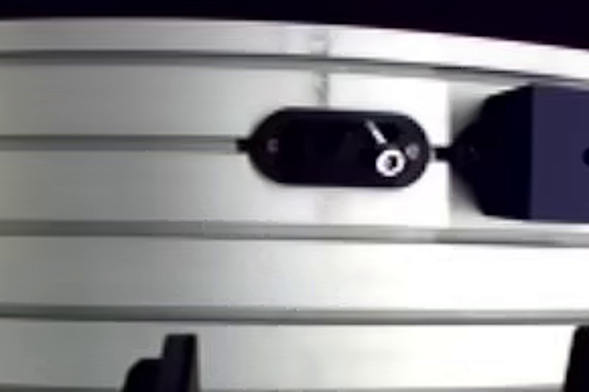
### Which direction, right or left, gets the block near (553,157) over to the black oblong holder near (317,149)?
left

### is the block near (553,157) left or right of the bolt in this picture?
right

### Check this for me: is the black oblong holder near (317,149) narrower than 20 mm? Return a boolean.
false

